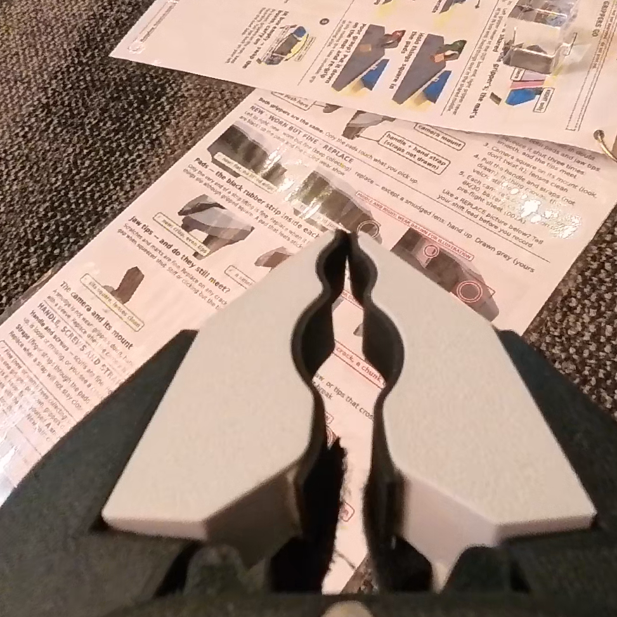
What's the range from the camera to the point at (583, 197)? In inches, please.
12.2 in
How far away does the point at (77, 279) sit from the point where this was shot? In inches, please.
14.7 in
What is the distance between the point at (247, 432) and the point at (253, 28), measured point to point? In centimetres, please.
46.3 cm
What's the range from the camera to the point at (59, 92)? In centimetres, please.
47.0 cm
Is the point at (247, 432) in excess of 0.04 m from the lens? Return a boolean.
true
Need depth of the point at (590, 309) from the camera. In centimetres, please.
27.9 cm
